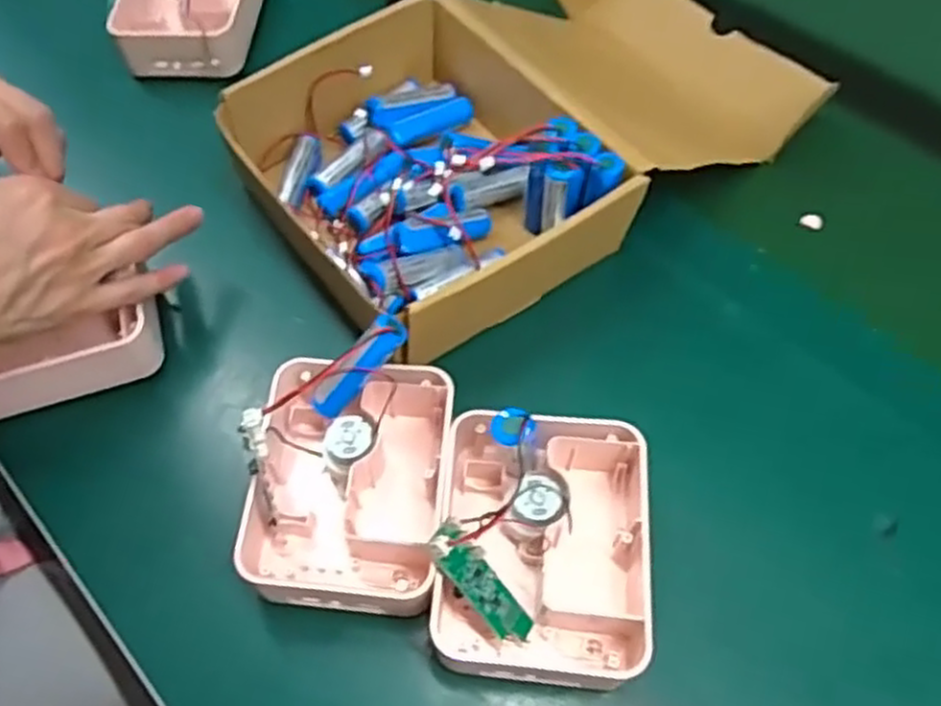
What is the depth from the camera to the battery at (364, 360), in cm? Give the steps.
Edge pixels: (399, 321), (320, 415)
True size parallel to the image plane: about 6.6 cm
Size in the image = sqrt((399 - 320)^2 + (415 - 321)^2) = 123 px
Focal length: about 770 px
Depth = focal length * true size / size in the image = 770 * 6.6 / 123 = 41.3 cm
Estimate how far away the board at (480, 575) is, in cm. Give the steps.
Edge pixels: (437, 531), (526, 640)
True size parallel to the image plane: about 6.7 cm
Size in the image = sqrt((526 - 437)^2 + (640 - 531)^2) = 141 px
Depth = focal length * true size / size in the image = 770 * 6.7 / 141 = 36.6 cm
